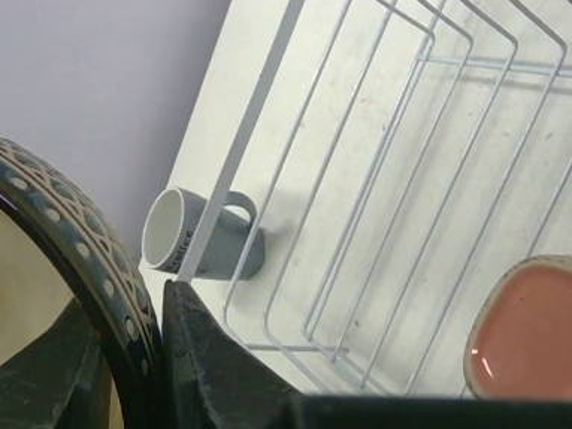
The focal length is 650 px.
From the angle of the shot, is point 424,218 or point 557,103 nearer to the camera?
point 557,103

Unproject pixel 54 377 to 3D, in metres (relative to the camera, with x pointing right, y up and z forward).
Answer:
(-0.031, -0.022, 0.083)

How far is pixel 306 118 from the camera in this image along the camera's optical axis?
1.831 feet

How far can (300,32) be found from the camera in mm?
602

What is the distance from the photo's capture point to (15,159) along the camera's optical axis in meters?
0.11

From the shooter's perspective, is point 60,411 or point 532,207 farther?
point 532,207

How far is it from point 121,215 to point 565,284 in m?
0.65

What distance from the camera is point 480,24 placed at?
1.417 feet

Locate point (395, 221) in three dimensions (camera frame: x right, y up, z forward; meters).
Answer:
(0.067, -0.005, 0.443)

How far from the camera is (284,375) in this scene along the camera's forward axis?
0.49m

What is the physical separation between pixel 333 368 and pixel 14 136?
1.519ft

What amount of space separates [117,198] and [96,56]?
172 mm

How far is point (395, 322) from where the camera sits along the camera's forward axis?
16.49 inches

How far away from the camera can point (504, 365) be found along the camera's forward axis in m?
0.20

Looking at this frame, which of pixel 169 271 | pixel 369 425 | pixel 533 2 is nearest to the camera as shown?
pixel 369 425

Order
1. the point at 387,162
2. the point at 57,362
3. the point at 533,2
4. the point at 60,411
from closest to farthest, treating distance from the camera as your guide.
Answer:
the point at 60,411 → the point at 57,362 → the point at 533,2 → the point at 387,162

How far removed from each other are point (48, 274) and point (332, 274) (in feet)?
1.11

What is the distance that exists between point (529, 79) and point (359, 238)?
5.66 inches

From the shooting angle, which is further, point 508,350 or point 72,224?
point 508,350

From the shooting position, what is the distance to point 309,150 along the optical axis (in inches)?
21.27

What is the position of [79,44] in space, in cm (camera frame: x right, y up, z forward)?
(-23.5, 19.6, 71.4)

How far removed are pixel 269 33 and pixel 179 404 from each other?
1.957 ft

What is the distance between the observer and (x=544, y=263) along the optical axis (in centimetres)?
19.9
